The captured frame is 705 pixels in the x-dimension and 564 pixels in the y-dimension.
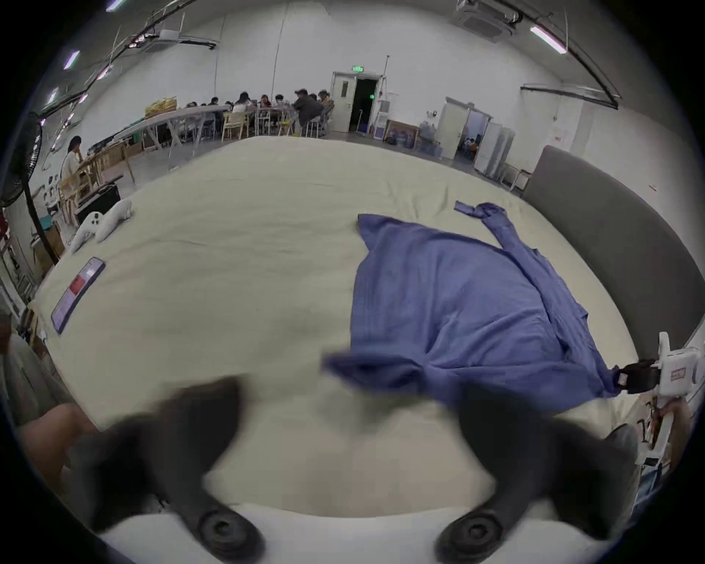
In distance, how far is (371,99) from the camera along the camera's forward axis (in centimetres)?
490.4

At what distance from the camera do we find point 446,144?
5490 millimetres

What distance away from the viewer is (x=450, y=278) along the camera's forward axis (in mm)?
279

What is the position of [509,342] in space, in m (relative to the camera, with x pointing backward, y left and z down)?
(-0.207, -0.198, 0.075)

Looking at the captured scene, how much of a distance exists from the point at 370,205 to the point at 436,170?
2.379ft

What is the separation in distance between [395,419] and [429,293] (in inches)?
6.15

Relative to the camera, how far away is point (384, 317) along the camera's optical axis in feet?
0.722

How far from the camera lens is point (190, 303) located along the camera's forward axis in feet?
0.621

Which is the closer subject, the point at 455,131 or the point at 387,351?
the point at 387,351

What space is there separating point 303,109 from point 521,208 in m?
4.540

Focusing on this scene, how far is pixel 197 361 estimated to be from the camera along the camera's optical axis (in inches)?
5.92

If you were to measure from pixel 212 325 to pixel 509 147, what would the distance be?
7584 millimetres

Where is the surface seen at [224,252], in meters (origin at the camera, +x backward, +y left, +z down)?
(-0.253, 0.177, -0.043)

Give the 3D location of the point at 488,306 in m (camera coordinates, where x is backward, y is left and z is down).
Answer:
(-0.252, -0.192, 0.033)

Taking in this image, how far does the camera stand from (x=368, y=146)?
1.065 metres

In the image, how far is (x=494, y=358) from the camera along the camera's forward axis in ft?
0.639

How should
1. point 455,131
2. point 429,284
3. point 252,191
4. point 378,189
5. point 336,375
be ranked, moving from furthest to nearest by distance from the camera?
point 455,131 > point 378,189 > point 252,191 > point 429,284 > point 336,375

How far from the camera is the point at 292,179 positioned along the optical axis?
1.550ft

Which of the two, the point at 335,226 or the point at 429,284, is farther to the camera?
the point at 335,226

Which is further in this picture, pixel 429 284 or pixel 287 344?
pixel 429 284

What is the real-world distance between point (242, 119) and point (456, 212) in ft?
17.799

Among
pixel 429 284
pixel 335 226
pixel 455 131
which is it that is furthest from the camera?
pixel 455 131

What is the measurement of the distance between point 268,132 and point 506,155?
6.763 metres
